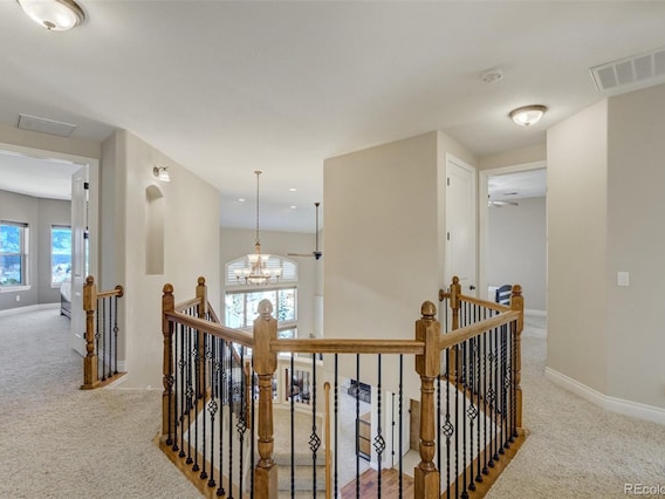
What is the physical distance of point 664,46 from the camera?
232cm

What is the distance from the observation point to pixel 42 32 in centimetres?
207

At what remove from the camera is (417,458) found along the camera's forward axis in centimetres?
620

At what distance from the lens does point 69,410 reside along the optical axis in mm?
2779

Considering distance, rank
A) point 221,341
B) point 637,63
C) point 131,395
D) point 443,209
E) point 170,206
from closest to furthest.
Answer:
point 221,341, point 637,63, point 131,395, point 443,209, point 170,206

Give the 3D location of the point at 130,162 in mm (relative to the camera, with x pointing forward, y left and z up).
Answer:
(3801, 2200, 949)

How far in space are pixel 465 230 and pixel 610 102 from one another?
1860 mm

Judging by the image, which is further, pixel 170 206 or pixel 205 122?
pixel 170 206

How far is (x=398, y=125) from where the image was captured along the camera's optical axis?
12.0 ft

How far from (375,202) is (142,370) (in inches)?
133

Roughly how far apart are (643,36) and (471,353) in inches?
87.9

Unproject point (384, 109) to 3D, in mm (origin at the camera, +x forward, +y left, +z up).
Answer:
(3251, -475, 1283)

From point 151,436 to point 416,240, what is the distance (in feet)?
9.94

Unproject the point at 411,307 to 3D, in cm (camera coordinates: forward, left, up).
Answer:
(401, -89, -65)

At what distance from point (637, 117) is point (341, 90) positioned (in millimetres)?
2399

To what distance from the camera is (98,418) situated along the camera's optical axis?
2.67m

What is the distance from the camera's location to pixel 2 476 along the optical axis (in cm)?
198

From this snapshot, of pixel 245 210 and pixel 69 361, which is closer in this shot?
pixel 69 361

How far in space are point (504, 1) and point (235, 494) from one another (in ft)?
10.5

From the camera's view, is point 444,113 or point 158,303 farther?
point 158,303

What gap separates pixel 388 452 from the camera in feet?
18.6

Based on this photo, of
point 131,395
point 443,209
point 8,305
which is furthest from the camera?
point 8,305

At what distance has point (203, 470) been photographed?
6.98 feet
